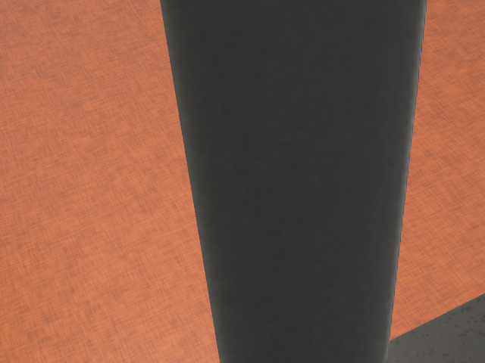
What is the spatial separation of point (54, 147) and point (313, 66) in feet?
5.645

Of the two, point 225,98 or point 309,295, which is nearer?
point 225,98

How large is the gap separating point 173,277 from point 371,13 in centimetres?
143.9

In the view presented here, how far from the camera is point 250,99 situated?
7.93 inches

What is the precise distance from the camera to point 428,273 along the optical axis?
1592mm

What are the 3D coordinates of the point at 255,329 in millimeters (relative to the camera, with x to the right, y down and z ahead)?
(5, 59, 279)

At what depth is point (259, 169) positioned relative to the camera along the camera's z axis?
0.219 meters

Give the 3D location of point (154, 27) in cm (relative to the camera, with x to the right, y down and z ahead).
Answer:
(-26.7, -46.7, 213.7)

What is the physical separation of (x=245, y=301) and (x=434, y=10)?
2.084m

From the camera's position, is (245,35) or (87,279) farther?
(87,279)

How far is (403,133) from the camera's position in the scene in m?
0.228

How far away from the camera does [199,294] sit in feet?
5.118

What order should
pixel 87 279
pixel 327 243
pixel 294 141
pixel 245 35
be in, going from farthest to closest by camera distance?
pixel 87 279 > pixel 327 243 > pixel 294 141 > pixel 245 35

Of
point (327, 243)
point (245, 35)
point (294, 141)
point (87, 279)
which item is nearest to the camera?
point (245, 35)

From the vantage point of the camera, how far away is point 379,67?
20.0 cm

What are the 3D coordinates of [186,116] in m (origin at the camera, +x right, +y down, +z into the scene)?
(-0.019, -0.021, 0.231)

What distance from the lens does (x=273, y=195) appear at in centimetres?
22.5

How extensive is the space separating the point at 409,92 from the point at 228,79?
5.9 centimetres

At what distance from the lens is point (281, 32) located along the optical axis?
0.185 m

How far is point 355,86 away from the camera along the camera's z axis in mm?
200

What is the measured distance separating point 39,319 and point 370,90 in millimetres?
1441

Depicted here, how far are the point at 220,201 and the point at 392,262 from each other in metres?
0.079
